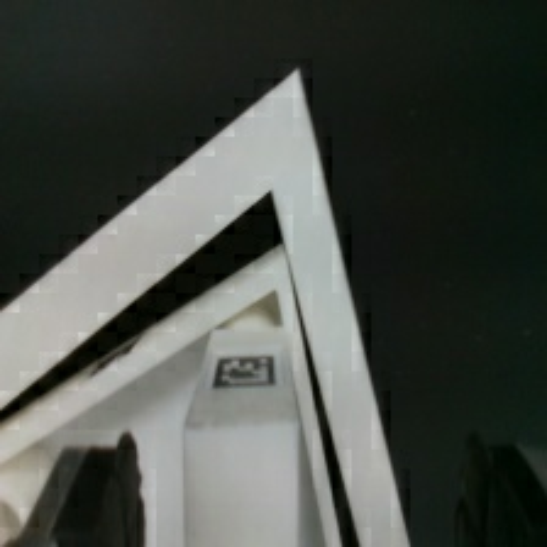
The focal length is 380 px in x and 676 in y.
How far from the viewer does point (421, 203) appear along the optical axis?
0.190 meters

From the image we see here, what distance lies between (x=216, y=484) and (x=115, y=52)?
12.9 centimetres

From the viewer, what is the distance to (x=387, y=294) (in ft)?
0.632

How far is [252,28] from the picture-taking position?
18.0 centimetres

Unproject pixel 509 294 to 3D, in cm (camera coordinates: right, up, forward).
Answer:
(11.7, -0.7, 19.6)

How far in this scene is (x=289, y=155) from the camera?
0.157 metres

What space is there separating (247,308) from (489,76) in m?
0.132

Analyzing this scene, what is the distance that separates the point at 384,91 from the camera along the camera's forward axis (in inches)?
7.28

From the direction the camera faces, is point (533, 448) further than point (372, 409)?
Yes

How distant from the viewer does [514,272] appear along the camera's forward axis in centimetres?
19.5

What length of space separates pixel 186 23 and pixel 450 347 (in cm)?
15.7

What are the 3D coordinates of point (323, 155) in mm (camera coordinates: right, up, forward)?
(22, 31, 186)

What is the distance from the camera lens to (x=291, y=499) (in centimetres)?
10.5

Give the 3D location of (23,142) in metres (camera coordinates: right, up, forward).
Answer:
(-0.118, 0.033, 0.179)

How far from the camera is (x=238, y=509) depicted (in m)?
0.105

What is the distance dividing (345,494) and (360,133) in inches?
3.78

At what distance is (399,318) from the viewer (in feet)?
0.636

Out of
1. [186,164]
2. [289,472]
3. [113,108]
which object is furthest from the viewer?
[113,108]

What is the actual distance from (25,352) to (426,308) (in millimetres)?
181

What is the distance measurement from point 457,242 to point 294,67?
95 mm

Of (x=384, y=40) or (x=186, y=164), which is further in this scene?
(x=384, y=40)

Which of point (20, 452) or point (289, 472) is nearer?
point (289, 472)

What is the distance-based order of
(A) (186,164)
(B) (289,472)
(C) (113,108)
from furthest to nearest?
(C) (113,108) > (A) (186,164) > (B) (289,472)
